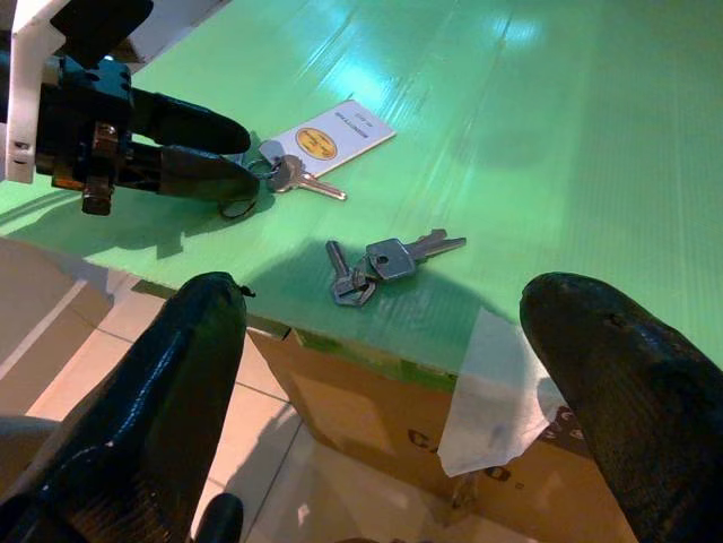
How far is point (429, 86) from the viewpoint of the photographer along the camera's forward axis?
318 millimetres

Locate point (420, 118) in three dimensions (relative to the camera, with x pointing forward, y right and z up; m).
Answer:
(0.296, 0.035, 0.099)

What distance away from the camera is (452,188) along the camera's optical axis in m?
0.25

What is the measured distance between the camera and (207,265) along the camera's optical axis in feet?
0.77

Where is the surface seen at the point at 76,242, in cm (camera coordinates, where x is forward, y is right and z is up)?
(25.0, -16.2, 1.5)

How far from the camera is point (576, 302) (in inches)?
3.33

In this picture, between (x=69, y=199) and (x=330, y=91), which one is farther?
(x=330, y=91)

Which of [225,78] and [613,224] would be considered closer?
[613,224]

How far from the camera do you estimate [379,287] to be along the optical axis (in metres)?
0.22

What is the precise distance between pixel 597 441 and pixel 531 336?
0.087 ft

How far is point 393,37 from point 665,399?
0.37 meters

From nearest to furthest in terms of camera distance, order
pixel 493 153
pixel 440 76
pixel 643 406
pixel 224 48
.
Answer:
pixel 643 406 → pixel 493 153 → pixel 440 76 → pixel 224 48

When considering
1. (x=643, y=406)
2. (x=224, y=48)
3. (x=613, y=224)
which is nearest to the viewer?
(x=643, y=406)

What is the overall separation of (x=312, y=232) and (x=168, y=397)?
18.3 cm

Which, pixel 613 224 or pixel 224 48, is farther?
pixel 224 48

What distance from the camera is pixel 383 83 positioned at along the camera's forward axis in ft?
1.08

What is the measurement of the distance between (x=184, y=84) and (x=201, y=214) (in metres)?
0.17

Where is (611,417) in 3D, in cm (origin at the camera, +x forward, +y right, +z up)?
(7.3, 4.0, -2.4)

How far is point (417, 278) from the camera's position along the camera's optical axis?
218 millimetres

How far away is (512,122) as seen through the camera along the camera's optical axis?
11.11 inches

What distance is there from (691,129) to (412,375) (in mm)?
217

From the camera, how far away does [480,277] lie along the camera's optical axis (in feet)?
0.70

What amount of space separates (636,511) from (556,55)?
33.3 centimetres
